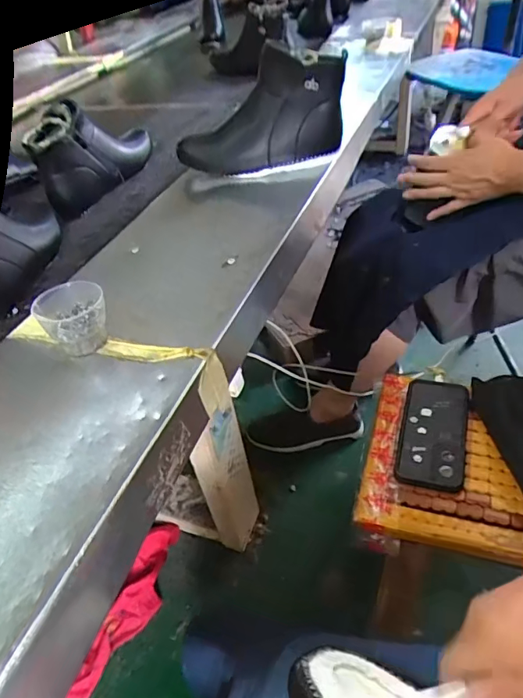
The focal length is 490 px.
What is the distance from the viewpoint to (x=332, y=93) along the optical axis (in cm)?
67.6

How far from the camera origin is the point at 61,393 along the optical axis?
43.1 cm

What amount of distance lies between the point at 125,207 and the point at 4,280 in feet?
0.834

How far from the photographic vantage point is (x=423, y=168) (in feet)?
2.757

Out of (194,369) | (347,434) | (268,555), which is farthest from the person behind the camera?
(347,434)

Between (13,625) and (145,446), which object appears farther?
(145,446)

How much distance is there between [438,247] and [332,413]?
481mm

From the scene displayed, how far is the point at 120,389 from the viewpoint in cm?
42.3

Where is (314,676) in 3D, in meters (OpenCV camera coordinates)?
(0.039, 0.238, 0.357)

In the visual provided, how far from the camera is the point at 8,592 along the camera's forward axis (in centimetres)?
31.2

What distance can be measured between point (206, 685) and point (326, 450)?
2.462ft

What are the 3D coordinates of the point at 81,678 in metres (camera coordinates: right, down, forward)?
(-0.323, 0.591, 0.882)

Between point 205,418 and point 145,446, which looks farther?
point 205,418

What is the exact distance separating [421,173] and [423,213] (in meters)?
0.073

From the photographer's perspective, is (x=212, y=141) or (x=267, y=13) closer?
(x=212, y=141)

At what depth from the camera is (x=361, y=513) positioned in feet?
1.891

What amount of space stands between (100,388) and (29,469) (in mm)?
86

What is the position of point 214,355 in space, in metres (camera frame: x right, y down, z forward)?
(-0.043, 0.006, 0.448)

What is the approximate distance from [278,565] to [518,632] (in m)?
0.774

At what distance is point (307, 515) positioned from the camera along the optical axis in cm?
110.8

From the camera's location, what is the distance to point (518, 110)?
881 millimetres

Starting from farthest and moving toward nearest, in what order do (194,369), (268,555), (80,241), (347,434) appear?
(347,434)
(268,555)
(80,241)
(194,369)

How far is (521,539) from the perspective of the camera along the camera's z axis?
1.735 feet
